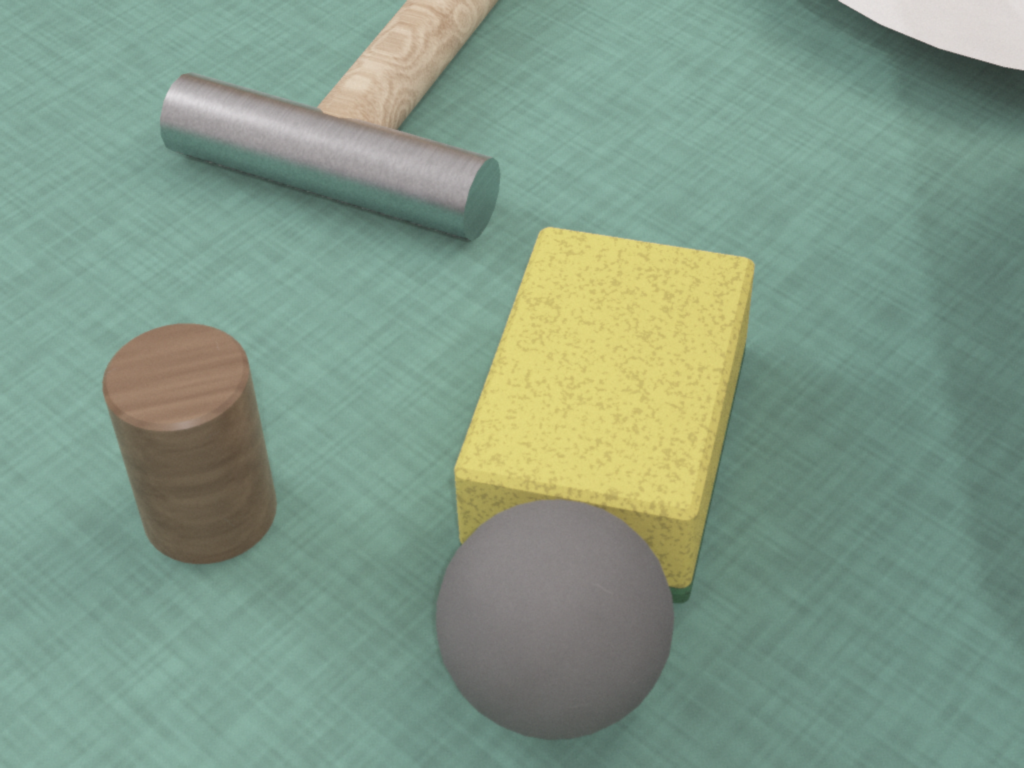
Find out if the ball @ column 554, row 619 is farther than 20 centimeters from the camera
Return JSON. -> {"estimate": true}
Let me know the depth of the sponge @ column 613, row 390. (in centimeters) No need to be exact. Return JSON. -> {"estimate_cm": 44}
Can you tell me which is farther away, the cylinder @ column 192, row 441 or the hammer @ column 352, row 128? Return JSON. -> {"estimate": "hammer"}
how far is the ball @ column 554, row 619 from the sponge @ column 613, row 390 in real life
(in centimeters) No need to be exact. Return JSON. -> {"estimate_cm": 8}
